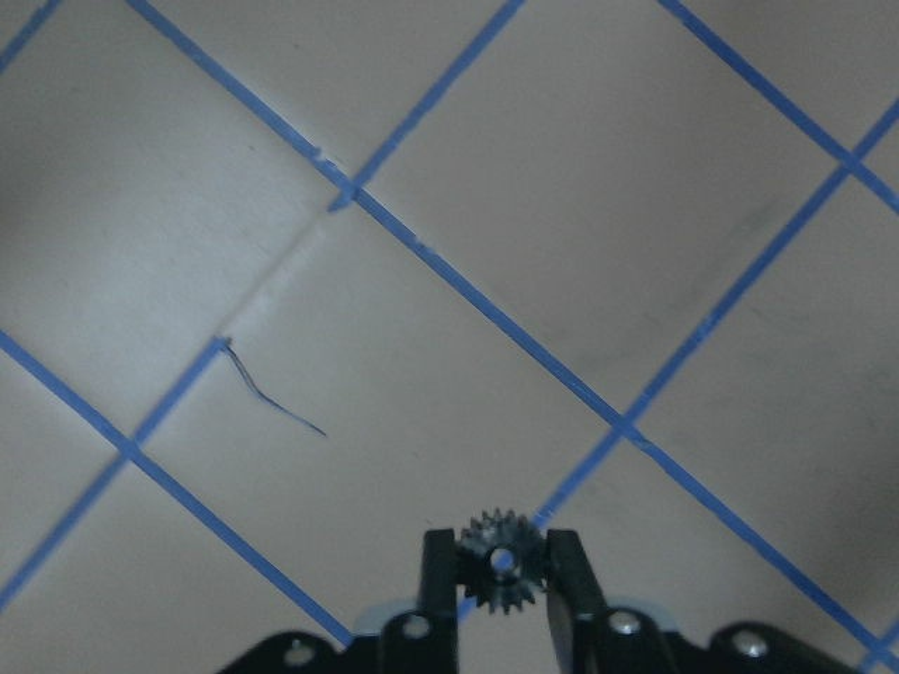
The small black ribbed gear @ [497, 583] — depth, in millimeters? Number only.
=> 143
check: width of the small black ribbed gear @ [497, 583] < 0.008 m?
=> No.
